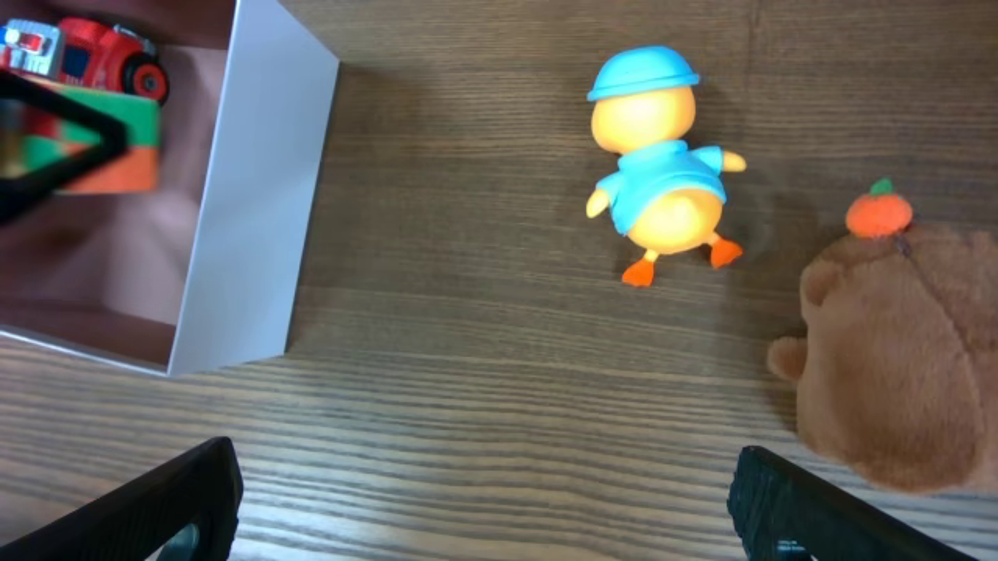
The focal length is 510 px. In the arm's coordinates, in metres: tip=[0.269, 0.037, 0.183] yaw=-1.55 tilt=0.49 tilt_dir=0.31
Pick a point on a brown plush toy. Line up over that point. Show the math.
Brown plush toy: at (892, 365)
Spot straight below the gripper: (547, 354)
Error right in the picture ~ 0.138 m
Error up in the picture ~ 0.005 m (measured in the arm's xy plane; from this camera angle, the point appears below the landing spot)
Picture right, in the arm's axes = (cos(yaw), sin(yaw)) = (cos(-1.55), sin(-1.55)) = (0.021, -1.000)
Picture up, in the arm's axes = (-sin(yaw), cos(yaw)) = (1.000, 0.021)
Move = error right * picture right + error up * picture up = 0.138 * (0.021, -1.000) + 0.005 * (1.000, 0.021) = (0.008, -0.138) m
Goal = tip + move = (0.269, 0.037) + (0.008, -0.138) = (0.277, -0.101) m
Distance to move = sqrt(0.008**2 + (-0.138)**2) = 0.138 m
Lined up to begin with (within 0.02 m)? 0.138 >= 0.02, so no
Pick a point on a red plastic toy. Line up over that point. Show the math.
Red plastic toy: at (84, 53)
Spot straight below the gripper: (547, 354)
Error right in the picture ~ -0.264 m
Error up in the picture ~ 0.172 m
Picture right, in the arm's axes = (cos(yaw), sin(yaw)) = (cos(-1.55), sin(-1.55)) = (0.021, -1.000)
Picture up, in the arm's axes = (-sin(yaw), cos(yaw)) = (1.000, 0.021)
Move = error right * picture right + error up * picture up = -0.264 * (0.021, -1.000) + 0.172 * (1.000, 0.021) = (0.166, 0.268) m
Goal = tip + move = (0.269, 0.037) + (0.166, 0.268) = (0.435, 0.305) m
Distance to move = sqrt(0.166**2 + 0.268**2) = 0.315 m
Lined up to begin with (within 0.02 m)? 0.315 >= 0.02, so no
